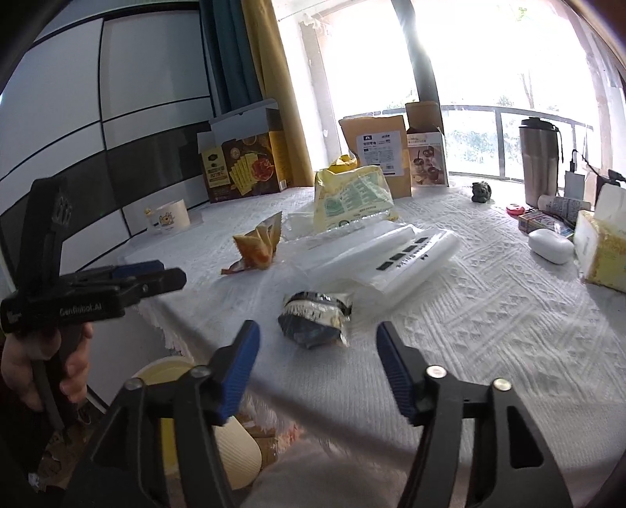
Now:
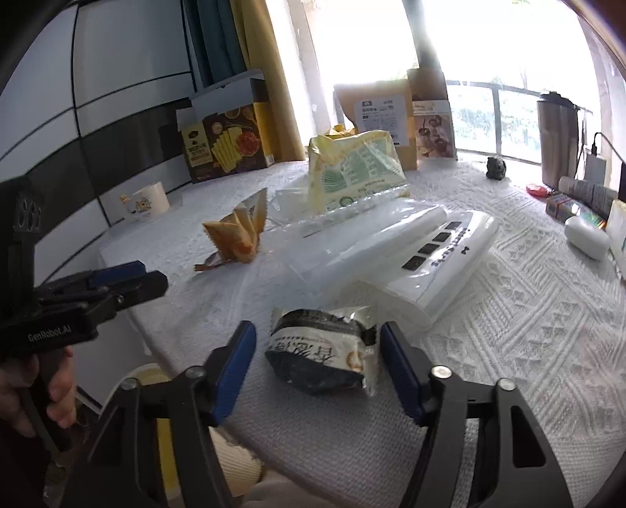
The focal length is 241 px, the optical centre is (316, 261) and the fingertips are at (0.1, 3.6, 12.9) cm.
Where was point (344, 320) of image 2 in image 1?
[331, 299]
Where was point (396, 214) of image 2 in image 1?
[378, 232]
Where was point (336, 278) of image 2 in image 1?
[328, 273]
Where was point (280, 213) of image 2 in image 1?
[291, 232]
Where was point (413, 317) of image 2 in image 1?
[380, 301]
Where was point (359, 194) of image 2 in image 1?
[354, 217]
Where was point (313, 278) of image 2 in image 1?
[313, 274]
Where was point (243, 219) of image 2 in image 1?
[263, 234]
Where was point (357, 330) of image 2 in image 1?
[338, 305]
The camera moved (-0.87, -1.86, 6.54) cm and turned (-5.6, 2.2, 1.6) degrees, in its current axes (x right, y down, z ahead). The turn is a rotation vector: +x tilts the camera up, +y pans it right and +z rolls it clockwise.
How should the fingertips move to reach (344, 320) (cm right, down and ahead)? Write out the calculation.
Match in image 1: (331, 299)
Lens distortion: small
Corrected for the turn = (331, 299) rotated by (5.6, -2.2, -1.6) degrees = (322, 275)
Disparity in y = 275 - 320 = -45 px
Pixels from centre = 275 - 261 = 14 px
Depth = (focal length * move down - pixels from centre * move ahead) / disparity = (241 * (-1.86) - 14 * 6.54) / (-45) = (-448.26 - 91.56) / (-45) = -539.82 / (-45) = 12.0 cm
Right of the camera = (x - centre x) * depth / focal length = (344 - 316) * 12.0 / 241 = 1.4 cm
Down from the camera = (y - centre y) * depth / focal length = (320 - 261) * 12.0 / 241 = 2.9 cm
Offset = (right, down, depth) - fingertips = (1.4, 2.9, 12.0) - (0.1, 3.6, 12.9) = (1.3, -0.7, -0.9) cm
Between the fingers? yes
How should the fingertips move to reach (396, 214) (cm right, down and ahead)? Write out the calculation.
Match in image 1: (378, 232)
Lens distortion: too large to triangulate
Depth ≈ 16.4 cm
Right of the camera ≈ 5.8 cm
Down from the camera ≈ -3.4 cm
Offset = (right, down, depth) - fingertips = (5.8, -3.4, 16.4) - (0.1, 3.6, 12.9) = (5.7, -7.0, 3.5) cm
Between the fingers? no
